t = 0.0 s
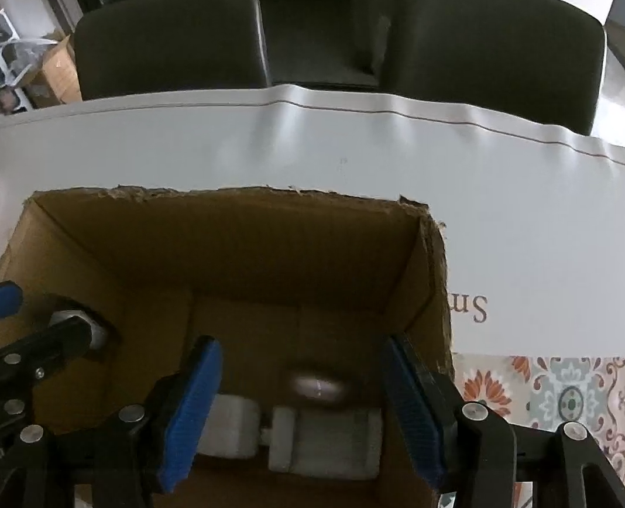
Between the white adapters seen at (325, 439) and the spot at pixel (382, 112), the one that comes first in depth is the white adapters seen at (325, 439).
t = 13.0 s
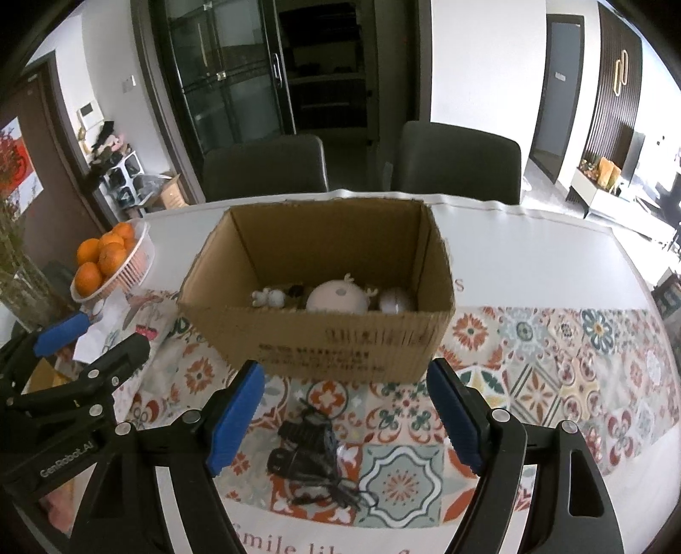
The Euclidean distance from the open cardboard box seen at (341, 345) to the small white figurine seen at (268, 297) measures 16 centimeters.
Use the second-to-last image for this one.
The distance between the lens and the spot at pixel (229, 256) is 21 centimeters.
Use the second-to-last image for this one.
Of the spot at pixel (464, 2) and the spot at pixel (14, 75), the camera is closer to the spot at pixel (464, 2).
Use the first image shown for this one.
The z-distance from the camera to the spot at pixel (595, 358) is 25 centimeters.
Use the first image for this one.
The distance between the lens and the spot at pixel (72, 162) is 40 centimeters.
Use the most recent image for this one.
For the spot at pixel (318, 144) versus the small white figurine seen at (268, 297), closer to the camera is the small white figurine seen at (268, 297).
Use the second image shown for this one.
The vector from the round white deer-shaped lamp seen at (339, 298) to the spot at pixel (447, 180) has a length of 56 centimeters.
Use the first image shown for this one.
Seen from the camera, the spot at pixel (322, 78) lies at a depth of 148 centimeters.
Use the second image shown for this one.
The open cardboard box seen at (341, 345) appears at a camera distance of 21 centimeters.
